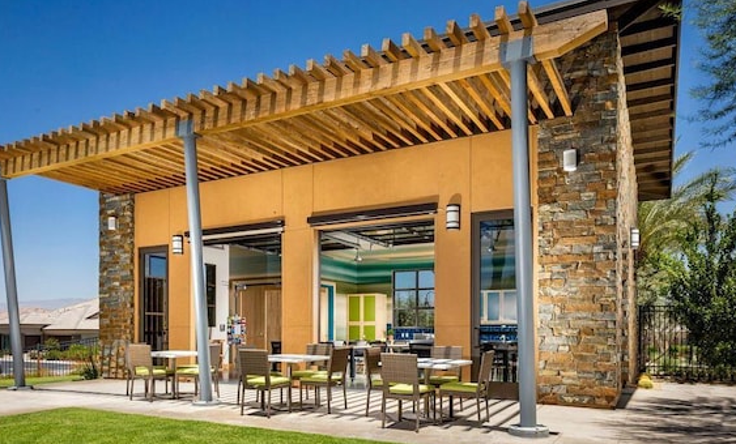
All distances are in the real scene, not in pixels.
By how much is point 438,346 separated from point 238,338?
823 centimetres

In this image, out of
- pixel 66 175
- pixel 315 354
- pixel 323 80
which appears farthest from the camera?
pixel 66 175

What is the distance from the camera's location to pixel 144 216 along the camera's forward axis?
42.7ft

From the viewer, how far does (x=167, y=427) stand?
6729 mm

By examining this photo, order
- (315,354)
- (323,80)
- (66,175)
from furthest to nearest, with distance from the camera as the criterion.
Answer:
(66,175) → (315,354) → (323,80)

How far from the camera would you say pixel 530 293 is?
6.21m

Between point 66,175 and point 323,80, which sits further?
point 66,175

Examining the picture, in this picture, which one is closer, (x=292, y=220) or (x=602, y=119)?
(x=602, y=119)

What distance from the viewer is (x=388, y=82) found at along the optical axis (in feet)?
22.8

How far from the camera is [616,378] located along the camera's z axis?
26.0ft

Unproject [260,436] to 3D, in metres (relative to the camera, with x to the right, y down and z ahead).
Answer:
(-1.05, 2.11, 6.23)

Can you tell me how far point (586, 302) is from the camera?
8.03m

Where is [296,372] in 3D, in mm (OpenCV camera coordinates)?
(-992, 2080, 8763)

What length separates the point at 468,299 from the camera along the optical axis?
29.7ft

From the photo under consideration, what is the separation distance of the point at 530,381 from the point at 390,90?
336cm

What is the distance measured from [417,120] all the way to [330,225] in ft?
8.80

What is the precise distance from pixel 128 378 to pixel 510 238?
599 centimetres

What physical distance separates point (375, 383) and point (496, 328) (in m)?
2.27

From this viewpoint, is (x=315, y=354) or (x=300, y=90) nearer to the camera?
(x=300, y=90)

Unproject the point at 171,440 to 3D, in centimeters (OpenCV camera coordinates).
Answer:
(-188, 210, 607)

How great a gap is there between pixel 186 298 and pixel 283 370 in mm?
2374

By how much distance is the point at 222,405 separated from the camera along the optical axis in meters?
8.40

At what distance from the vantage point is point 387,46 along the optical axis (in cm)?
659
